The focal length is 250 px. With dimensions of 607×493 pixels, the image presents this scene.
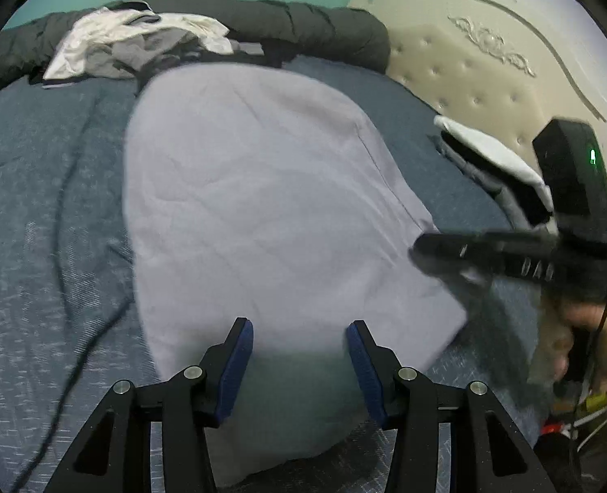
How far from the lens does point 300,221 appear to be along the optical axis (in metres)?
0.177

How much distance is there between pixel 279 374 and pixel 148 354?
0.082m

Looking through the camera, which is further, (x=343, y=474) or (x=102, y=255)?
(x=102, y=255)

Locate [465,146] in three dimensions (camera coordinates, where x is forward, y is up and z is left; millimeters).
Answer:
(430, 220, -347)

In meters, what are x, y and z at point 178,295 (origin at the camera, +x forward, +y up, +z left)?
(0.127, -0.027, 0.069)

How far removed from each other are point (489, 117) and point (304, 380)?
88.8 cm

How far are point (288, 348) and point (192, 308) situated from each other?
0.057 metres

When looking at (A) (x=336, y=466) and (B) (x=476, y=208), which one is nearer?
(A) (x=336, y=466)

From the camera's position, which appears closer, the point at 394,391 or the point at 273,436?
the point at 394,391

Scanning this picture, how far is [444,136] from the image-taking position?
0.467 m

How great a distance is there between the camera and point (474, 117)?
0.608m

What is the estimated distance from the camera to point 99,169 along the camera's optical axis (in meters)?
0.171

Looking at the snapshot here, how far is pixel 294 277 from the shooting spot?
0.504 feet

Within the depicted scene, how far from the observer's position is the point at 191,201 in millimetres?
160

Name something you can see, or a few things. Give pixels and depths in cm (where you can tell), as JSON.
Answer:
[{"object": "lavender garment", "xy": [257, 207], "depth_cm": 17.4}, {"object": "rolled dark duvet", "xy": [319, 23]}, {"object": "dark blue bed", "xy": [33, 223]}, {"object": "cream headboard", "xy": [482, 81], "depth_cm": 52.7}]

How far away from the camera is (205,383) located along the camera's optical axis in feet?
0.223

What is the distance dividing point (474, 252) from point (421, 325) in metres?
0.060

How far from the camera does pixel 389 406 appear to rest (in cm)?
6.2
